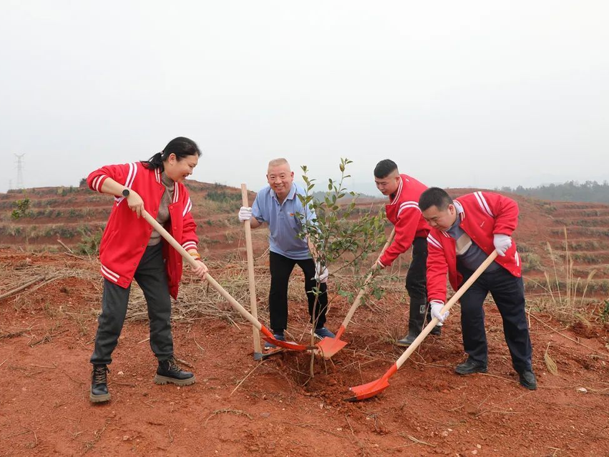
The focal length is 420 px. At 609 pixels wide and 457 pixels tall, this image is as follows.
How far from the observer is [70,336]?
4011mm

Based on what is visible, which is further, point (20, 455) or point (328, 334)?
point (328, 334)

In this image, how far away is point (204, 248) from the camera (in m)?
21.6

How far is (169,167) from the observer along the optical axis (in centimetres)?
281

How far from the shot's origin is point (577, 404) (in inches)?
119

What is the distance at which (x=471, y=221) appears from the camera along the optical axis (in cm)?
316

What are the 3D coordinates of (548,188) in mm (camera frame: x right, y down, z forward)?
(26029, -4282, 44869)

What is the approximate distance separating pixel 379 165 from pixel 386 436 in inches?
85.2

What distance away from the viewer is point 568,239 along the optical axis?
1038 inches

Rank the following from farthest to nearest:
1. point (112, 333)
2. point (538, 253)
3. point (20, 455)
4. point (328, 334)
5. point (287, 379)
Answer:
point (538, 253) > point (328, 334) > point (287, 379) > point (112, 333) > point (20, 455)

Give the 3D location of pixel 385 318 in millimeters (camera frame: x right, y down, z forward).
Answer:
(893, 982, 4630)

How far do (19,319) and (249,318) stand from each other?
2946 millimetres

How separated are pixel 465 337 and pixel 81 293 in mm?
4345

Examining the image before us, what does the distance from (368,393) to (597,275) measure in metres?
23.5

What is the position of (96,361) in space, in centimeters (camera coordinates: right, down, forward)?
(-136, 87, 277)

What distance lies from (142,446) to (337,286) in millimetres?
1777

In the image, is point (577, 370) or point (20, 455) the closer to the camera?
point (20, 455)

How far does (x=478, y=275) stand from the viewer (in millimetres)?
3071

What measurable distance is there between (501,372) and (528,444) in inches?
39.0

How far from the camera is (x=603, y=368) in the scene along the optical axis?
3695 mm

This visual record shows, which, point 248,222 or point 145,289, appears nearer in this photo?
point 145,289

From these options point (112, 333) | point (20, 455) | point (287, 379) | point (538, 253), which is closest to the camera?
point (20, 455)

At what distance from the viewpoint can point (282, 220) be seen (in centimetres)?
354
